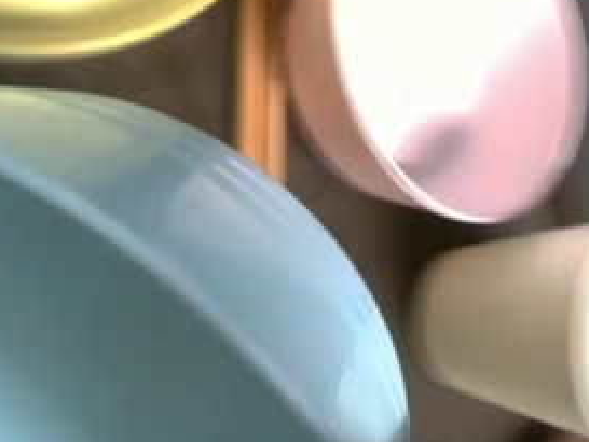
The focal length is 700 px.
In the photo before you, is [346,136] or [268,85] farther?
[268,85]

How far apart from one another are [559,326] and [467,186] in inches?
3.09

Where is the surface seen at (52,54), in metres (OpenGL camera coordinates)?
(-0.059, 0.041, -0.185)

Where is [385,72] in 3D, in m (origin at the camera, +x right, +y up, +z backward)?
(0.036, 0.058, -0.271)

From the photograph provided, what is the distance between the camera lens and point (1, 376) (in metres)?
0.144

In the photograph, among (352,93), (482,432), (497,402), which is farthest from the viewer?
(482,432)

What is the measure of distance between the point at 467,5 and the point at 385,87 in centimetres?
5.0

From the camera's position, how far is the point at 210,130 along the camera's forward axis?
0.756 feet

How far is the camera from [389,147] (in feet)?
0.889

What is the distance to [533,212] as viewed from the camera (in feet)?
1.051

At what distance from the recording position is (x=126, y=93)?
0.216 meters

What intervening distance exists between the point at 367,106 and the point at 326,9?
6.3 centimetres

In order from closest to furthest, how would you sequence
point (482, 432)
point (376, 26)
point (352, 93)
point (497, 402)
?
1. point (352, 93)
2. point (497, 402)
3. point (376, 26)
4. point (482, 432)

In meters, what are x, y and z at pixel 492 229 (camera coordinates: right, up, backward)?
(0.088, -0.004, -0.303)

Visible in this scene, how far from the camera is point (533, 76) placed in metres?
0.273

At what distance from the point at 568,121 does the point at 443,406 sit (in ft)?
0.413

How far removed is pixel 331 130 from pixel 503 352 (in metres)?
0.094

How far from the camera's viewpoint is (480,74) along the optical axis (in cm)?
28.7

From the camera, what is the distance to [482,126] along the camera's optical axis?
0.285 metres

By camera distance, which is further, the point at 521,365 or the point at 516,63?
the point at 516,63

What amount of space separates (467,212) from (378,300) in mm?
53

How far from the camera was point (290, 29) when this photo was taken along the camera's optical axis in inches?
9.43
